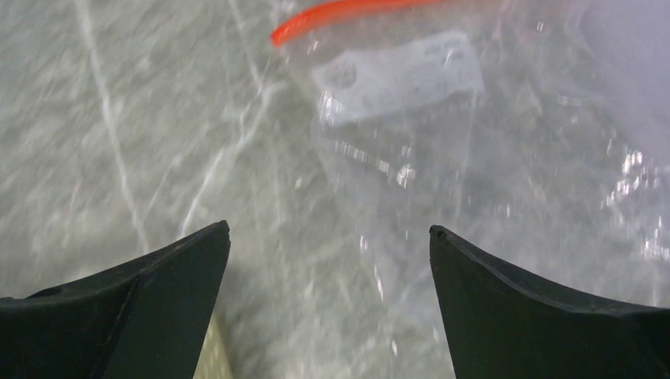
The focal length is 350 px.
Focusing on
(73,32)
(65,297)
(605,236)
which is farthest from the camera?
(605,236)

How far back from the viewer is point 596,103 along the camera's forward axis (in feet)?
0.953

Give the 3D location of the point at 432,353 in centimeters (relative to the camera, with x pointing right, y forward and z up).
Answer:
(8.0, 28.2, -13.4)

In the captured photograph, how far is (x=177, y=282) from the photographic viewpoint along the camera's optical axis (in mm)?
104

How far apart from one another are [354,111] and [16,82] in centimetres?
25.6

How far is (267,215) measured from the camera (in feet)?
0.899

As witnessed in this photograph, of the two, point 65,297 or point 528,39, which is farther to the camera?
point 528,39

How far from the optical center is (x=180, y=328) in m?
0.106

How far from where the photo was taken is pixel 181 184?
27.0cm

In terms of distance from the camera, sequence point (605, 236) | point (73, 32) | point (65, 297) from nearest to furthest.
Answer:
point (65, 297)
point (73, 32)
point (605, 236)

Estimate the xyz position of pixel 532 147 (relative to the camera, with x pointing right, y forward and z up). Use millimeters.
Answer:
(165, 287, 36)

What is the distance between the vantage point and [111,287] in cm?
8.0

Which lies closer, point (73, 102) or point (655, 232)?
point (73, 102)

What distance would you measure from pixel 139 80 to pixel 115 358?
0.249 metres

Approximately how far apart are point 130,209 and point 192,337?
0.192 meters

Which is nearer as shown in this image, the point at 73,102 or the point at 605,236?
the point at 73,102

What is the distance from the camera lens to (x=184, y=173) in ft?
0.887

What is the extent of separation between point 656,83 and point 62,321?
41.0 cm

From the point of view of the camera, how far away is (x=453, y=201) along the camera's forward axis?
0.283 metres

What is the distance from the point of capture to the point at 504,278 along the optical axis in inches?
3.43

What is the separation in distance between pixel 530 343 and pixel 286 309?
230mm

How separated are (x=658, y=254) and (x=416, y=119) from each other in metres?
0.242

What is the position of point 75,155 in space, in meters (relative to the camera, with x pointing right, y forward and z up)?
(-0.197, 0.265, 0.026)
